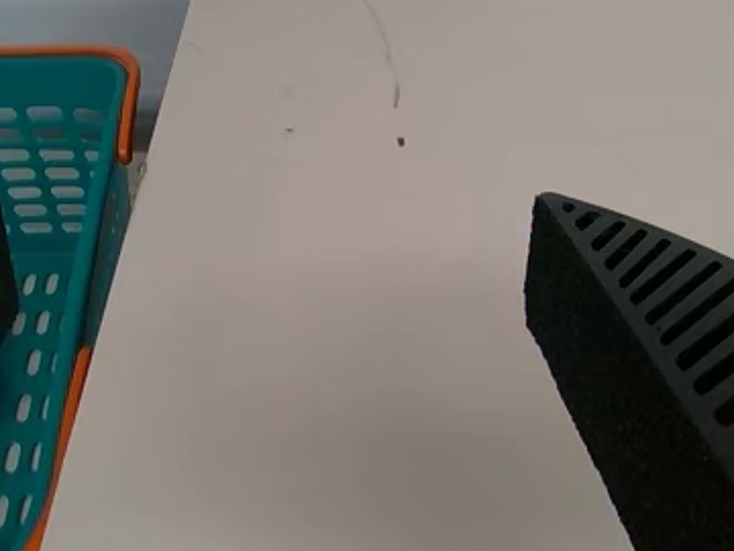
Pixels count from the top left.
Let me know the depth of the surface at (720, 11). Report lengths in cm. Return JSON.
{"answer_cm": 48.5}
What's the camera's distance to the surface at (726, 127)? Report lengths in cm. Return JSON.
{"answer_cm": 42.1}
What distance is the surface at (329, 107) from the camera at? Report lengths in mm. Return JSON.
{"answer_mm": 420}
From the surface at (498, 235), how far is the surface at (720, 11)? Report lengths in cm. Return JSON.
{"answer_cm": 24.0}
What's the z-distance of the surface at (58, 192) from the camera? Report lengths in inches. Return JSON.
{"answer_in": 23.4}
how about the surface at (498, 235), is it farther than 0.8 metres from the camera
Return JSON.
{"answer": false}
